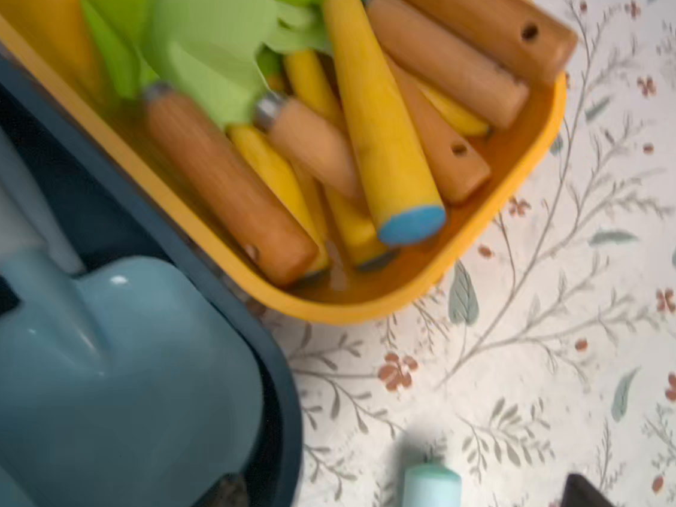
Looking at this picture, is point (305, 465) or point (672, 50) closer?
point (305, 465)

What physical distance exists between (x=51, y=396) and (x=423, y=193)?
0.135 m

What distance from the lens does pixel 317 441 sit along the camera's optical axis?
0.188 meters

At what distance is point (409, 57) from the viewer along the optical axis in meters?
0.167

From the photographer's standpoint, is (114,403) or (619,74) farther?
(619,74)

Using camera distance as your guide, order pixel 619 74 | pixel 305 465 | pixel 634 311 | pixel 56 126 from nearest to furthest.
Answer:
pixel 56 126 → pixel 305 465 → pixel 634 311 → pixel 619 74

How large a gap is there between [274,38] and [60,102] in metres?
0.080

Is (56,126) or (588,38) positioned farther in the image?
(588,38)

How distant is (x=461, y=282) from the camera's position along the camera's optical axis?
0.207 meters

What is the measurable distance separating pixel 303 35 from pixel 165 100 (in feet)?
0.209

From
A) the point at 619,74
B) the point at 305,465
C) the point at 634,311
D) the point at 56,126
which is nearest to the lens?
the point at 56,126

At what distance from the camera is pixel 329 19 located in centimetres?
16.7

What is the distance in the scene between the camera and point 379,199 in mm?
134

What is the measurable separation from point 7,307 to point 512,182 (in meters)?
0.192

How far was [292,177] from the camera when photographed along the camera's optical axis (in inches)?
7.15

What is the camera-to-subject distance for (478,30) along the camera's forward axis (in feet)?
0.503

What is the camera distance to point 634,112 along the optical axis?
0.235 metres

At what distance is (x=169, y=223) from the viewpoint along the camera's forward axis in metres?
0.141

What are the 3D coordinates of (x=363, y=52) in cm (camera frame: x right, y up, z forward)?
(1.1, 7.1, 15.4)

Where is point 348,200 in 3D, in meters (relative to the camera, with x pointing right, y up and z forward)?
(0.006, 0.020, 0.170)

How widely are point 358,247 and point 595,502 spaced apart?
0.406 ft

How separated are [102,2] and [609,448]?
30.3 cm

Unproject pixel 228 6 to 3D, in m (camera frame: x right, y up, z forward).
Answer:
(-0.041, 0.091, 0.170)
